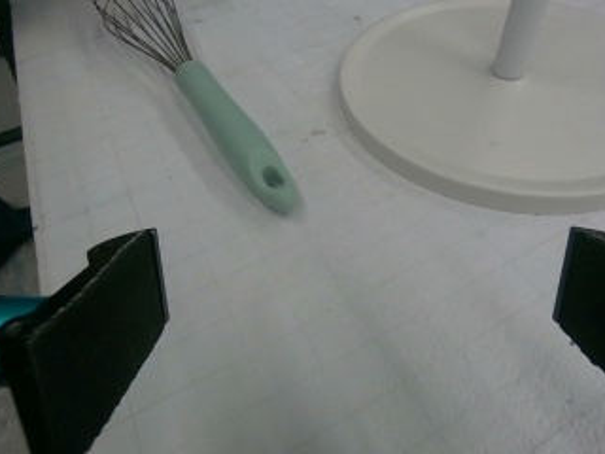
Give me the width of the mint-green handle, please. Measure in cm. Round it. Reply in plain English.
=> The physical width of the mint-green handle comes out to 2 cm.
